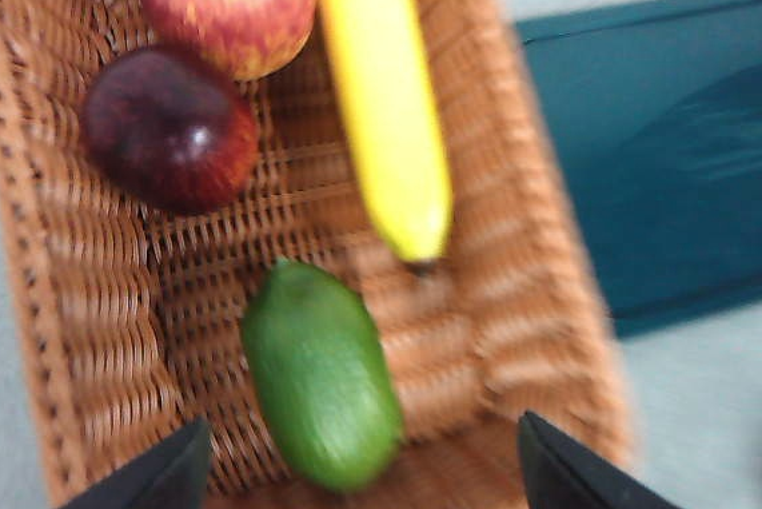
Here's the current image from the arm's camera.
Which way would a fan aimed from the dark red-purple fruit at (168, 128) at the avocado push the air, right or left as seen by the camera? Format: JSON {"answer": "right"}
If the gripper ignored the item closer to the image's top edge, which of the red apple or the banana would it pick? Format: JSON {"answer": "the banana"}
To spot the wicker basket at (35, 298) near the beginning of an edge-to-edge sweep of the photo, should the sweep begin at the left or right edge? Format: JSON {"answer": "left"}
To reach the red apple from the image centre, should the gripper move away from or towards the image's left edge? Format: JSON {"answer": "towards"}
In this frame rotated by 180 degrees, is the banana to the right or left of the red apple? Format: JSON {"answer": "left"}
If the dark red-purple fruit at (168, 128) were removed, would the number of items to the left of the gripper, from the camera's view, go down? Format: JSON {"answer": "yes"}
